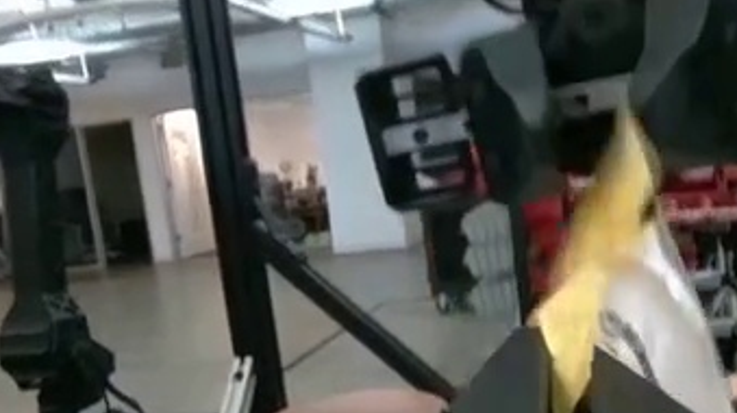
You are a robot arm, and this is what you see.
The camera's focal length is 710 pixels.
true distance pixel (281, 244) to pixel (92, 44)	509.8 cm.
depth reading for pixel (92, 44)	529.8 cm.
depth at pixel (281, 244)	68.5 cm.
lens-to-pixel (48, 327) distance	77.4 cm.
closer to viewer pixel (275, 72) vs pixel (544, 44)	Pixel (544, 44).
